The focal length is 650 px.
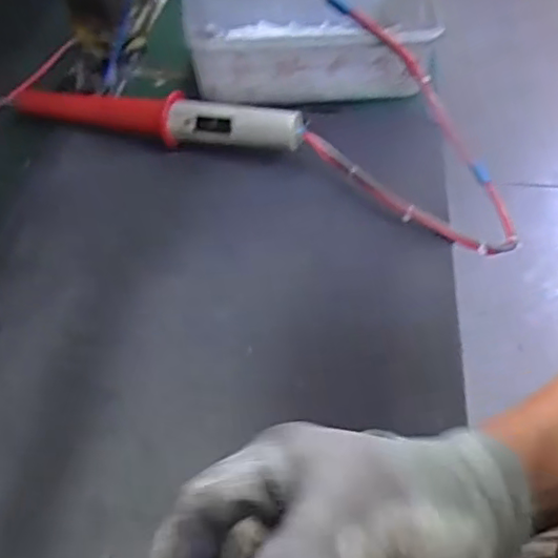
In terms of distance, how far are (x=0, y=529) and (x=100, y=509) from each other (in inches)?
2.03

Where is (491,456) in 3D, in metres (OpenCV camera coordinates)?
(0.085, 0.071, 0.259)

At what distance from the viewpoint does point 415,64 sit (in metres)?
0.57

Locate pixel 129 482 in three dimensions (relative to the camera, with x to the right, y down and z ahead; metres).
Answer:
(-0.082, 0.111, 0.354)

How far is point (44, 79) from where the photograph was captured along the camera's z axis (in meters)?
0.63

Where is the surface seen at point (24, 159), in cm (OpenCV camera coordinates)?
(-21.2, -10.0, 54.9)

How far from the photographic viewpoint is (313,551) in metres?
0.21

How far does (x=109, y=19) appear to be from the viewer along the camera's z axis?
2.036 feet

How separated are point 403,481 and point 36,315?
288 mm

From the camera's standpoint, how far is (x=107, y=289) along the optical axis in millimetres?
447

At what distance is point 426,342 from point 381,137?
22.7 cm

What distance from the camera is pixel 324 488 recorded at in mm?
227

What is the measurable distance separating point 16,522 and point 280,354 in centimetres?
17.6

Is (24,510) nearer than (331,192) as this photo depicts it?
Yes

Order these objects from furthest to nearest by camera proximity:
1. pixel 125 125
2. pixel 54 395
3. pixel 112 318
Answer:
1. pixel 125 125
2. pixel 112 318
3. pixel 54 395

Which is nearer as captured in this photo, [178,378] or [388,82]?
[178,378]

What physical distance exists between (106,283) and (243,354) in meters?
0.11

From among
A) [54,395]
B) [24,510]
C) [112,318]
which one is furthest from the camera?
[112,318]

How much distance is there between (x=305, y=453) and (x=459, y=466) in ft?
0.20

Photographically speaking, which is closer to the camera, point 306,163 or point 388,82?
point 306,163

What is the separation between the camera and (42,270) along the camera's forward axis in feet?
1.49

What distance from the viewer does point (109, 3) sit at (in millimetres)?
612

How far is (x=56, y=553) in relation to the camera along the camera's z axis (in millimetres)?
331
